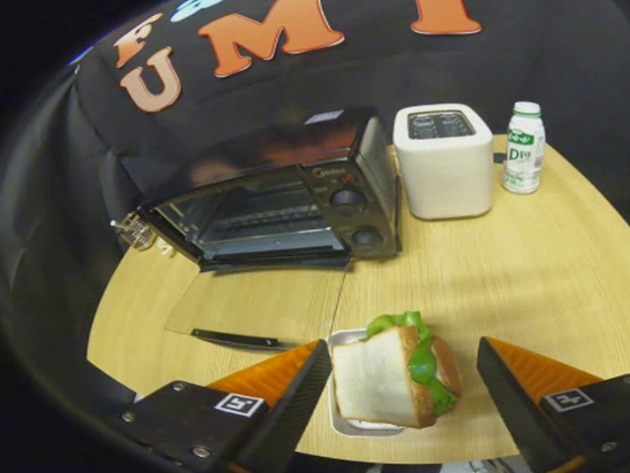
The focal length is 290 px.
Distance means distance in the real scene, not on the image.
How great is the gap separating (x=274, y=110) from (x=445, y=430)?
792mm

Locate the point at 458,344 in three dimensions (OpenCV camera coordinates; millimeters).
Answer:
(150, 137, 268)

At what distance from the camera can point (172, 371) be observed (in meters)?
0.41

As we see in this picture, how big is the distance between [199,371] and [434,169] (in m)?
0.48

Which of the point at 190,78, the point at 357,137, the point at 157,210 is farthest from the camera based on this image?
the point at 190,78

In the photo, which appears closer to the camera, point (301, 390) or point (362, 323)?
point (301, 390)

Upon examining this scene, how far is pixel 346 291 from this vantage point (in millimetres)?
378

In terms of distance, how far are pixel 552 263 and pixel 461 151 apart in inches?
7.88

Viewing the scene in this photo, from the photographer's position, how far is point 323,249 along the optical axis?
401 mm

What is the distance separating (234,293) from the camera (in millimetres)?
470

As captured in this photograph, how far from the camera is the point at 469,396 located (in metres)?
0.22

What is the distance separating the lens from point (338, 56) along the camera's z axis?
525mm

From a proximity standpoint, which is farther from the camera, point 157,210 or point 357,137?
point 157,210

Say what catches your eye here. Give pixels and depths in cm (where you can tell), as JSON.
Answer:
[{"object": "wooden table", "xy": [536, 272], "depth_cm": 27.3}, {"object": "sandwich", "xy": [395, 373]}, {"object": "black toaster oven", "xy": [288, 191], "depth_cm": 54.3}, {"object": "white pop-up toaster", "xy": [443, 160], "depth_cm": 31.0}, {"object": "small white bottle", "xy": [524, 147], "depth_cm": 31.0}, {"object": "small metal tray", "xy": [372, 430]}]

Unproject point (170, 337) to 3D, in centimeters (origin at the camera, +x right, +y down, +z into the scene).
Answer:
(-29.0, 20.3, 47.0)

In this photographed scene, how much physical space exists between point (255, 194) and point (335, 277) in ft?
0.95

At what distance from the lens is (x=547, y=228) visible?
0.999 ft

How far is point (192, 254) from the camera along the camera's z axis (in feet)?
1.64
